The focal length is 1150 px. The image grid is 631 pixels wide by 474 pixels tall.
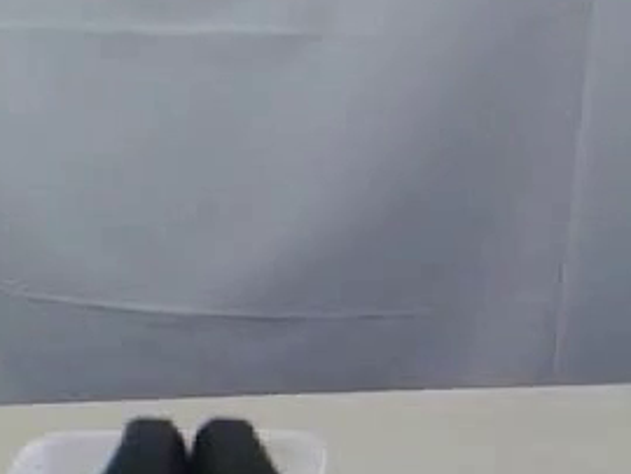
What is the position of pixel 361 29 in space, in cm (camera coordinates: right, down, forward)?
(4.0, -18.5, 103.5)

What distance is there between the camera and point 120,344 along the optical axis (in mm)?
1163

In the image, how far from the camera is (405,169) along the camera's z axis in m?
1.080

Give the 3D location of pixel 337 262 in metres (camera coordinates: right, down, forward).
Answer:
(0.021, 0.025, 1.120)

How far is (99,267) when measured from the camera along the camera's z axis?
3.721 feet

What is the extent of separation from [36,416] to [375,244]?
17.66 inches

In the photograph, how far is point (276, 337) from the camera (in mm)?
1156

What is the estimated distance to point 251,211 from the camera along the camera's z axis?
3.633 ft

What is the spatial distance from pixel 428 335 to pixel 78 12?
0.457 metres

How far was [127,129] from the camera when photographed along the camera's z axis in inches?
42.67

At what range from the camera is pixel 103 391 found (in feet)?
3.875

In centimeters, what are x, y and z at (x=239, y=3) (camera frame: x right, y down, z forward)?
(-6.8, -21.1, 103.6)

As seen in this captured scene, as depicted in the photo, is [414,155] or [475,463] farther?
[414,155]

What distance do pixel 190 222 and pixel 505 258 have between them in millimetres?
297

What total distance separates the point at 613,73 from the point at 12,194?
0.563m

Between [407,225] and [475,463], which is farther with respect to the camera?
[407,225]

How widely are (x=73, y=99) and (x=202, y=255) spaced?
0.198 metres

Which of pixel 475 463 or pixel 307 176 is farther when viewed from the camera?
pixel 307 176

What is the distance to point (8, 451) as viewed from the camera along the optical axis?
70.7 cm

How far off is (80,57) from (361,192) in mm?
292

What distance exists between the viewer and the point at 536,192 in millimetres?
1078
